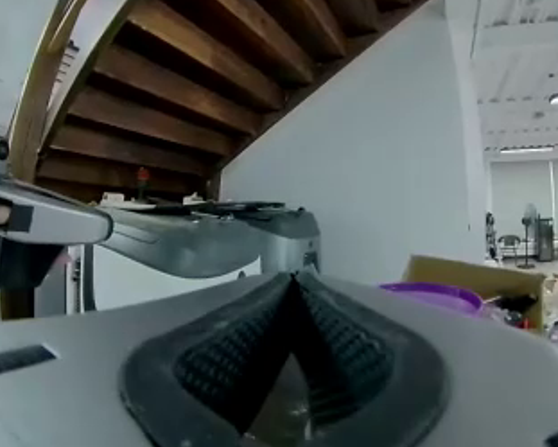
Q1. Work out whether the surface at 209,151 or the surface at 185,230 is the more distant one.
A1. The surface at 209,151.

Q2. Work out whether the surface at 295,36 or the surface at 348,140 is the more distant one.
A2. The surface at 348,140.

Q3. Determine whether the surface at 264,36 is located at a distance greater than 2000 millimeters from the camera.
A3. Nope.

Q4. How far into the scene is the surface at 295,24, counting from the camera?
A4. Roughly 1179 millimeters.

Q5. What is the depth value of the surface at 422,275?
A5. Roughly 1036 millimeters.

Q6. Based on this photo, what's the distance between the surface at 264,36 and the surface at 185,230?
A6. Roughly 1029 millimeters.

